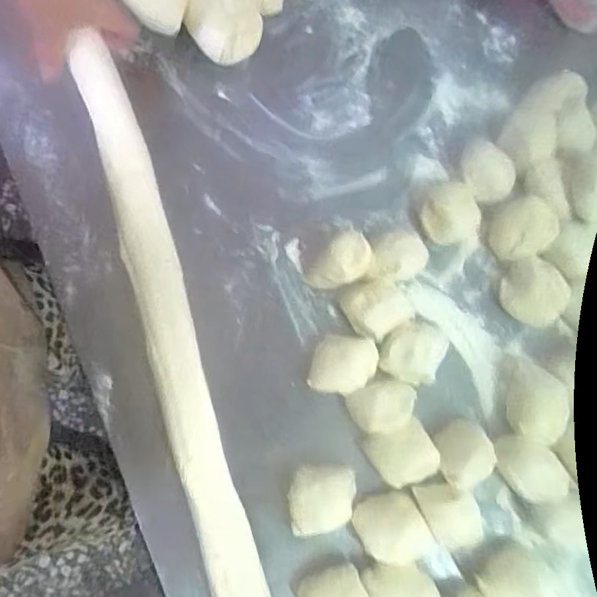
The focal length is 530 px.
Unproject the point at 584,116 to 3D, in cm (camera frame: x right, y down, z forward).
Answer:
(25.1, -16.0, 46.3)

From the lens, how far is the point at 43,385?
51.9 centimetres

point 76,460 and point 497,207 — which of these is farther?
point 76,460

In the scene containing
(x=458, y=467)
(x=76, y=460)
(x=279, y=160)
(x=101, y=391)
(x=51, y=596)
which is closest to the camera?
(x=458, y=467)

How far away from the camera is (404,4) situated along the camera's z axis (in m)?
0.534

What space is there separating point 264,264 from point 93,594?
3.390 ft

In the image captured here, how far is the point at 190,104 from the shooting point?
505 millimetres

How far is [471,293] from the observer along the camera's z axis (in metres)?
0.471

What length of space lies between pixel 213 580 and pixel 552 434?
0.932ft

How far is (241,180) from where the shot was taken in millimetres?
492

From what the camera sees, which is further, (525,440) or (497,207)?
(497,207)

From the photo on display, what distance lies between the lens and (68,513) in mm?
606

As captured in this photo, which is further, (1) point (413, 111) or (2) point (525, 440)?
(1) point (413, 111)

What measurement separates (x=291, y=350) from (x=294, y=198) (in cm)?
14.1

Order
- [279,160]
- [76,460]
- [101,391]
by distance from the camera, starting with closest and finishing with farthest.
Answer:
[101,391]
[279,160]
[76,460]

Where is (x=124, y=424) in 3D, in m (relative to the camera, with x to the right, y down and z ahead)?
(-0.150, 0.108, 0.453)

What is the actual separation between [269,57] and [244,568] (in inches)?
17.72

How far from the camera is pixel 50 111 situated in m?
0.504

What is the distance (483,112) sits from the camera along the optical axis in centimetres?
50.1

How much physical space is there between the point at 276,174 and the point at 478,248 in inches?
7.77

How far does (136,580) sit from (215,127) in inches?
41.23

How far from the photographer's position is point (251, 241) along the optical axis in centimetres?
47.8

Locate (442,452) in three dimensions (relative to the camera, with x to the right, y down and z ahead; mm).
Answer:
(113, 122, 416)
